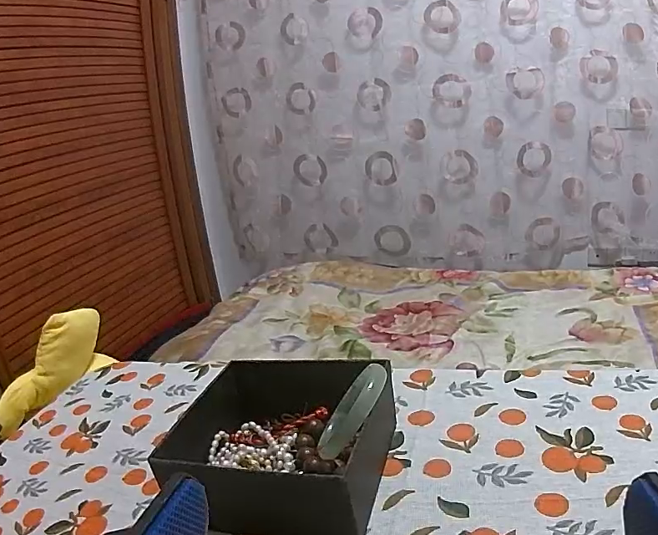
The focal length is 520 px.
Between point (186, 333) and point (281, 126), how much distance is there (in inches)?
51.12

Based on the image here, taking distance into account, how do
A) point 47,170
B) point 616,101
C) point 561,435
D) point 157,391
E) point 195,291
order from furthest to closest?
1. point 616,101
2. point 195,291
3. point 47,170
4. point 157,391
5. point 561,435

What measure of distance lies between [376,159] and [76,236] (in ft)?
4.620

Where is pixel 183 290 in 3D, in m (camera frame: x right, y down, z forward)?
(-0.431, 0.059, 1.477)

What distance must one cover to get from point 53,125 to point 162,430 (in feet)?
2.927

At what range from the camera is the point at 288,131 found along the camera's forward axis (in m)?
2.276

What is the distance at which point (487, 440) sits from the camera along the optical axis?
33.4 centimetres

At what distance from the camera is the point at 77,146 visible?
1.088 m

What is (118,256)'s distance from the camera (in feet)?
4.021

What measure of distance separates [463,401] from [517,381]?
5.3 cm

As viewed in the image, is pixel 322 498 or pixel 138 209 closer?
pixel 322 498

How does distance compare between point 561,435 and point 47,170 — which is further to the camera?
point 47,170

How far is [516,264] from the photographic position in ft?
6.974

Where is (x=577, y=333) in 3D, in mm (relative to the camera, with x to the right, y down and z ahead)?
(552, 140, 1047)

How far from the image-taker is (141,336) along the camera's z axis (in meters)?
1.282

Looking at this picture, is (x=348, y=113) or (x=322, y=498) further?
(x=348, y=113)

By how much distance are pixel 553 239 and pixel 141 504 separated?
205.0 cm

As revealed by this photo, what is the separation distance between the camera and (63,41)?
1007 millimetres

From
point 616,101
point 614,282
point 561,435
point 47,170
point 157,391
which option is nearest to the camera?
point 561,435

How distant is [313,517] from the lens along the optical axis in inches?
10.19

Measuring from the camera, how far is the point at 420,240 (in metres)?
2.233

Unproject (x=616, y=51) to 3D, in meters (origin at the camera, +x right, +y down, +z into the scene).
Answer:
(1.107, -0.923, 1.718)

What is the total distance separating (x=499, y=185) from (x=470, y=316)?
3.355 feet
